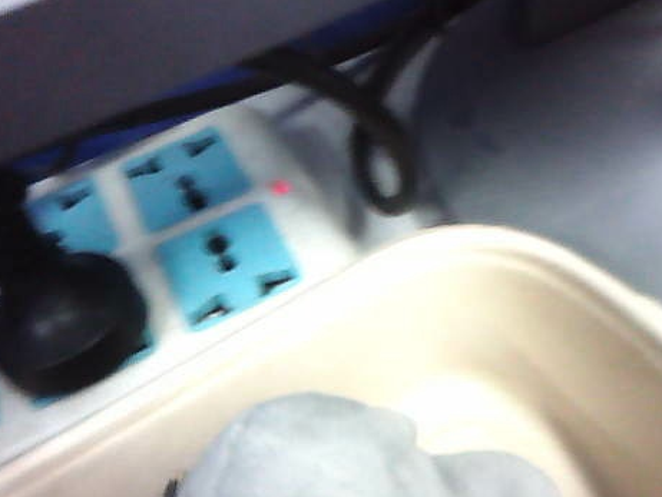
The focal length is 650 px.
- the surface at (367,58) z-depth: 26.3 centimeters
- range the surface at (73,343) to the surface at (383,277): 7.3 centimeters
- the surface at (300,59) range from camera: 12.7 centimeters
